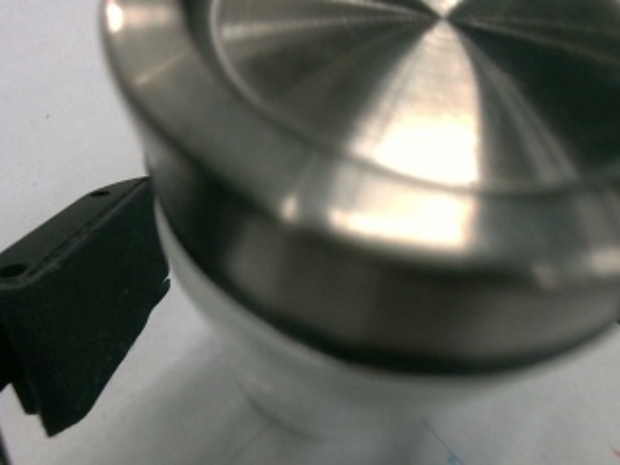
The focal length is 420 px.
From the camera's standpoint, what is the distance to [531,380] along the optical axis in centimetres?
12.9

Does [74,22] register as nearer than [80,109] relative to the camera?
No

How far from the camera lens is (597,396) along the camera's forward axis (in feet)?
0.42

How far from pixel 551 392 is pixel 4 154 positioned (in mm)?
206

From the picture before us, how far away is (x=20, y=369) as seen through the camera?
6.1 cm

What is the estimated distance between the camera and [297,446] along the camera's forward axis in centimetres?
11.9

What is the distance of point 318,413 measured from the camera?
0.371 ft

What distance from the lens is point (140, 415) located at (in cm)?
12.2

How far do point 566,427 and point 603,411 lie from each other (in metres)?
0.01

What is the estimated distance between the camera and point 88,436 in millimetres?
119

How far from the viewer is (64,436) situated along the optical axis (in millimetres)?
119

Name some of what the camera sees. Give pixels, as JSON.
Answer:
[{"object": "metal lid", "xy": [442, 124]}]

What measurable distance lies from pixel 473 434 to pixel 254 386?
66 millimetres

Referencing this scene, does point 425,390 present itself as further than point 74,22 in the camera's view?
No

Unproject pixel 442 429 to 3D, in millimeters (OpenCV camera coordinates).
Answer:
(39, 58, 121)

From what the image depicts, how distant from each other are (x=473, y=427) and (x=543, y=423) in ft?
0.07

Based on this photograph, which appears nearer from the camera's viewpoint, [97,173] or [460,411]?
[460,411]

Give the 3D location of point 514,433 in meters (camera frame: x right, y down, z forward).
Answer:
(0.062, 0.061, 0.121)
